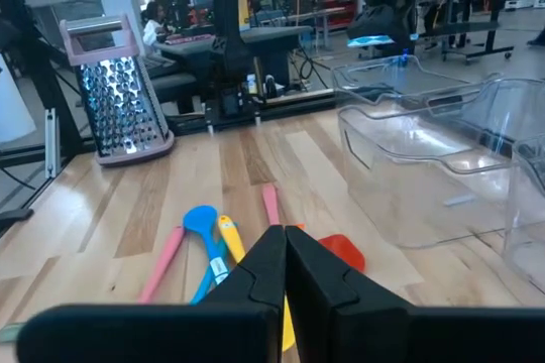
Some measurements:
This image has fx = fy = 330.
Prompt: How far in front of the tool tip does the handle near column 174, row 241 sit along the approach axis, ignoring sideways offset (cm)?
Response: 24 centimeters

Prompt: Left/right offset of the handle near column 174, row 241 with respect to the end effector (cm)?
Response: left by 11 centimeters

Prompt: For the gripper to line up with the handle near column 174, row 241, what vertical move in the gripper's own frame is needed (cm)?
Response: down by 14 centimeters

